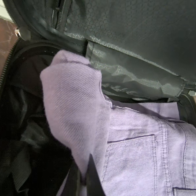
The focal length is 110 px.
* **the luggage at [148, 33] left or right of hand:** Right
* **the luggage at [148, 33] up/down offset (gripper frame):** Up 3.6 in
